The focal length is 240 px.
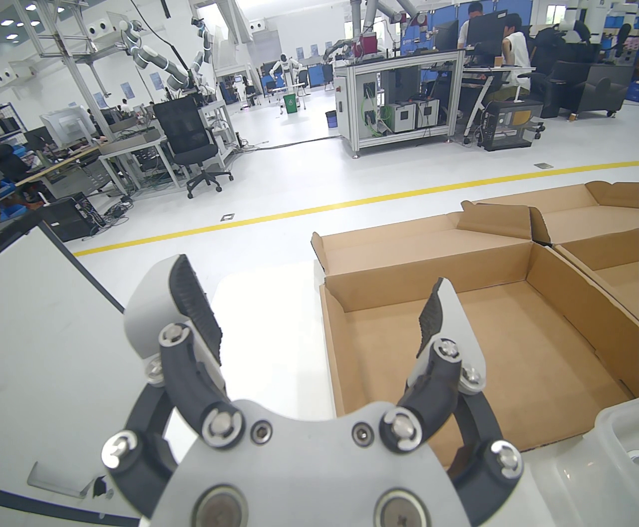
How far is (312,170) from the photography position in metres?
2.800

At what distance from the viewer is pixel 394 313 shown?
353 millimetres

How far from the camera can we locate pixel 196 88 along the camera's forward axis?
310.3cm

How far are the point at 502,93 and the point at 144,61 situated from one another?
3.828 meters

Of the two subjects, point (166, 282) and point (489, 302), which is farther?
point (489, 302)

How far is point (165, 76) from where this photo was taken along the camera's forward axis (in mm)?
3379

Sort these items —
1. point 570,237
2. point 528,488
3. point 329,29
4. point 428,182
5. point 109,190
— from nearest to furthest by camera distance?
point 528,488 < point 570,237 < point 428,182 < point 109,190 < point 329,29

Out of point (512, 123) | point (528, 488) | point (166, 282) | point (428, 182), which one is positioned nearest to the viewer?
point (166, 282)

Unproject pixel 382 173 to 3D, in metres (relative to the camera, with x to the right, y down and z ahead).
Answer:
(0.741, -0.949, 2.424)

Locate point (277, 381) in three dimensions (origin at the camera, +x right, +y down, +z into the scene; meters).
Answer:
(-0.044, 0.154, 0.320)

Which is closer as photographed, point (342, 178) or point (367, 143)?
point (342, 178)

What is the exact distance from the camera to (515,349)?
0.279 m

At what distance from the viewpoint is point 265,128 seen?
4607 mm

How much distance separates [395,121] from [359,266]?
9.844ft

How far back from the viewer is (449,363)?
0.243ft

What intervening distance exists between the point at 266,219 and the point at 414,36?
2.965m

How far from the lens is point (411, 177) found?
2.273 meters

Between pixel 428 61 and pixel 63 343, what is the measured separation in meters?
3.433

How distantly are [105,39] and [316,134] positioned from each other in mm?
3213

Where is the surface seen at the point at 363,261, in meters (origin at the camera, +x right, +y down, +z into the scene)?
(0.085, -0.008, 0.380)

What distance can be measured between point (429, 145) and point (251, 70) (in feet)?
16.823

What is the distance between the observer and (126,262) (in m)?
1.985

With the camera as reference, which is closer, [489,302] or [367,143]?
[489,302]
